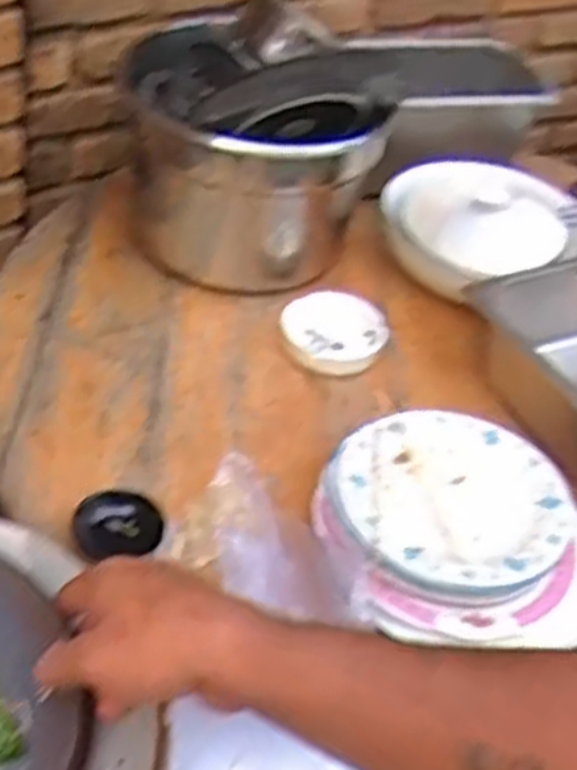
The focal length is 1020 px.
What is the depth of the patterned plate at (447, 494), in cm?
82.6
